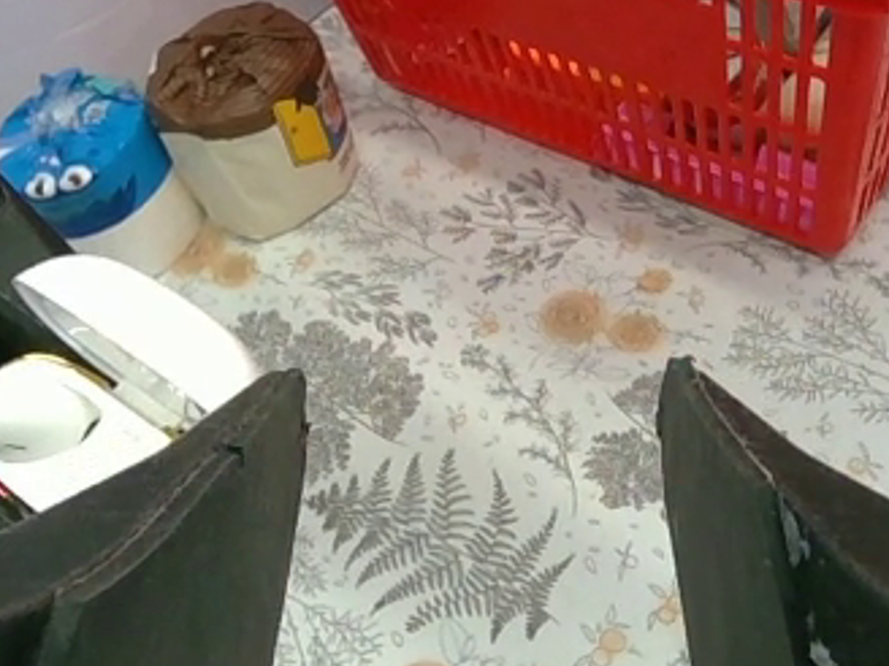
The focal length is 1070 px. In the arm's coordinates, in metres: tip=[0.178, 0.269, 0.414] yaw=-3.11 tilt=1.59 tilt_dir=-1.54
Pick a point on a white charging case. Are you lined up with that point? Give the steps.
White charging case: at (174, 366)
Going straight down, the gripper lands: below the image
Offset right in the image ≈ -0.049 m
Offset up in the image ≈ 0.012 m
Image right, in the arm's axes = (cos(yaw), sin(yaw)) = (cos(-3.11), sin(-3.11)) = (-1.000, -0.032)
Image up, in the arm's axes = (-sin(yaw), cos(yaw)) = (0.032, -1.000)
Move = offset right · image right + offset up · image up = -0.049 · (-1.000, -0.032) + 0.012 · (0.032, -1.000) = (0.049, -0.010) m
Target = tip + move = (0.178, 0.269) + (0.049, -0.010) = (0.227, 0.259) m
Distance to move = √(0.049² + (-0.010)²) = 0.050 m
Lined up (within 0.02 m)? 0.050 ≥ 0.02, so no
